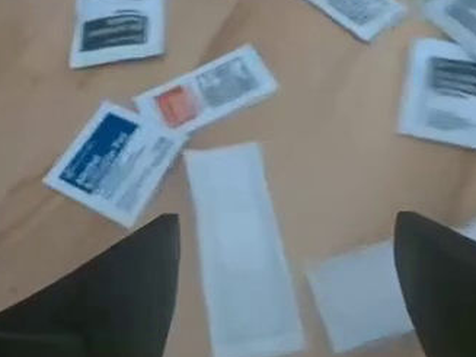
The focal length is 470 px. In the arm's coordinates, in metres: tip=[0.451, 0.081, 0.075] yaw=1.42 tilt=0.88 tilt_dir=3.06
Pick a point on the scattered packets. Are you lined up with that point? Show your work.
Scattered packets: at (243, 251)
Where the gripper would land if lowered vertically: (292, 305)
Gap right in the picture ≈ -0.019 m
Gap up in the picture ≈ 0.021 m
Picture right, in the arm's axes = (cos(yaw), sin(yaw)) = (cos(1.42), sin(1.42)) = (0.150, 0.989)
Picture up, in the arm's axes = (-sin(yaw), cos(yaw)) = (-0.989, 0.150)
Move = gap right × picture right + gap up × picture up = -0.019 × (0.150, 0.989) + 0.021 × (-0.989, 0.150) = (-0.024, -0.016) m
Target = tip + move = (0.451, 0.081) + (-0.024, -0.016) = (0.427, 0.065) m
Length of the move = √((-0.024)² + (-0.016)²) = 0.029 m
Lined up (within 0.02 m)? 0.029 ≥ 0.02, so no
